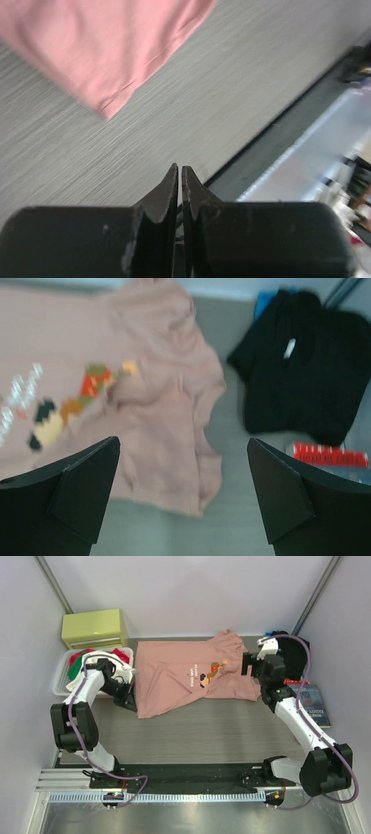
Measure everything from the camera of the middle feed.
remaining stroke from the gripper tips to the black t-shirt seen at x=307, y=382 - 20 centimetres
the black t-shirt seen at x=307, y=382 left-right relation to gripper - Right
